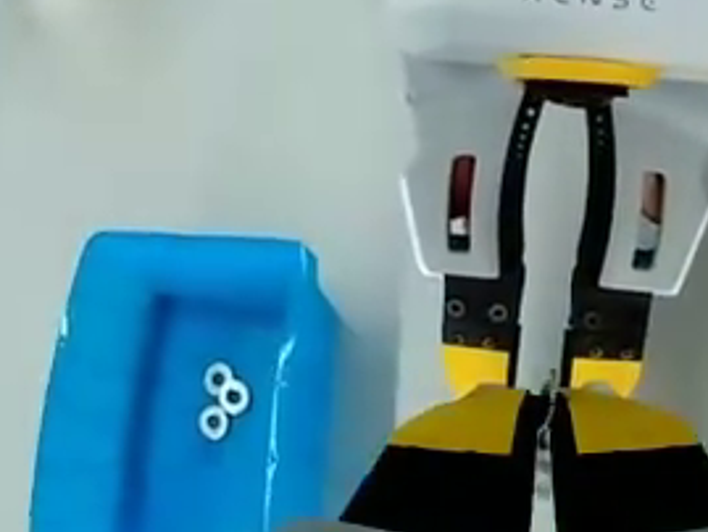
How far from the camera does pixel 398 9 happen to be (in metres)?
0.080

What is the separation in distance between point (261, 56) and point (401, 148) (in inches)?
5.29

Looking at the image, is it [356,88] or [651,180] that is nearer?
[651,180]

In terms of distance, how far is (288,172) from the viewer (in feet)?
0.994

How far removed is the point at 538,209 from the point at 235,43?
0.247 meters

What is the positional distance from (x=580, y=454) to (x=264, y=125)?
0.281m

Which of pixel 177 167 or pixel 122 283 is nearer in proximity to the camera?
pixel 122 283

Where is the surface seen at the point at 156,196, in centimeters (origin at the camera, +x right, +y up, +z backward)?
(-12.1, 3.5, -32.1)

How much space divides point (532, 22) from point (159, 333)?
25.2 centimetres

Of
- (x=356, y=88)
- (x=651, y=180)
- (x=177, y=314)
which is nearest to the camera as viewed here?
(x=651, y=180)

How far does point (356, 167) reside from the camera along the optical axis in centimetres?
29.2

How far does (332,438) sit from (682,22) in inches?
8.29

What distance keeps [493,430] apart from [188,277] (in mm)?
190

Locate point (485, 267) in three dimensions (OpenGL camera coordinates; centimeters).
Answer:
(3.6, -0.1, -15.0)

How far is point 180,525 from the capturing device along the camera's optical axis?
0.750 ft

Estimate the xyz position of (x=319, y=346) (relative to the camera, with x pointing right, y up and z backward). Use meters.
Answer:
(-0.015, -0.033, -0.231)

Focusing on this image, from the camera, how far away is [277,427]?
0.189 metres

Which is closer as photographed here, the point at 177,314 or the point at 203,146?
the point at 177,314

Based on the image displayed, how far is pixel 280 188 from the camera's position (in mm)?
299

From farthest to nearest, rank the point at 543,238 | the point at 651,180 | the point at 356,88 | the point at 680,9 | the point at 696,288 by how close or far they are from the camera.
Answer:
1. the point at 356,88
2. the point at 543,238
3. the point at 696,288
4. the point at 651,180
5. the point at 680,9

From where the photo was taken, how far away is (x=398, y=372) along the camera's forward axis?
0.238m

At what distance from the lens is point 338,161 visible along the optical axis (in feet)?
0.975

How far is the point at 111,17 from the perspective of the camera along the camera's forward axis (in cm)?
44.1
